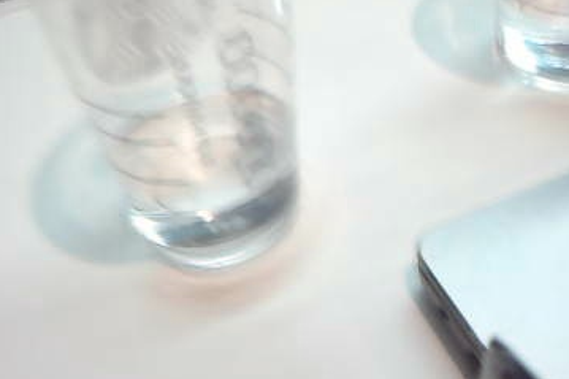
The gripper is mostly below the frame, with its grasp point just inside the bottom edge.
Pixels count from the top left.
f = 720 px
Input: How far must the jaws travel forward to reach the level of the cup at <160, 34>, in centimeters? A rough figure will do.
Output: 11cm
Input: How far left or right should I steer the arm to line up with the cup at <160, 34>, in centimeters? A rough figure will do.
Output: left by 2cm
